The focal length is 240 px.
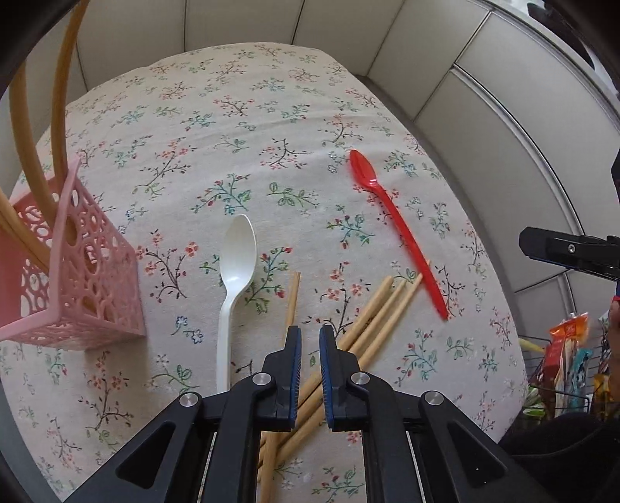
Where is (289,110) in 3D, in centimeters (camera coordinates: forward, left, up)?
(25.1, 2.8, 20.3)

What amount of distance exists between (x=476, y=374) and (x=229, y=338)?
24.4cm

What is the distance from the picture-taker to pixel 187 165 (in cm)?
19.2

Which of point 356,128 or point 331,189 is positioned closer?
point 331,189

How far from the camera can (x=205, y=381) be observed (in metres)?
0.139

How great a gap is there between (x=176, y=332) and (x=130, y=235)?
0.092 metres

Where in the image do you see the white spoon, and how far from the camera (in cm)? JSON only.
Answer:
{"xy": [236, 271], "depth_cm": 16.5}

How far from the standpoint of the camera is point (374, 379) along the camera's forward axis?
0.078 metres

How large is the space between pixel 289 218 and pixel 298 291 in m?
0.063

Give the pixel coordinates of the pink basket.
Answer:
(83,271)

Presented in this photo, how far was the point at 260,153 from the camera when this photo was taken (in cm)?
21.6

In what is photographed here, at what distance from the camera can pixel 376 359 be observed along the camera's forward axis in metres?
0.174

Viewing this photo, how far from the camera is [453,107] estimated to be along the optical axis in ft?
1.858

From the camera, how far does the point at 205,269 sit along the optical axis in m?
0.164

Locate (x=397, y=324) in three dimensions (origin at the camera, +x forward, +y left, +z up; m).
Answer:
(0.189, -0.073, -0.044)

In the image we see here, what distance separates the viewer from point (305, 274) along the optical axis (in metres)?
0.183

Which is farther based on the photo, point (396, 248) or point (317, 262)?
point (396, 248)

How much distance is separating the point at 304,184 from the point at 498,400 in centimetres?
33.1

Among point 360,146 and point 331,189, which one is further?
point 360,146
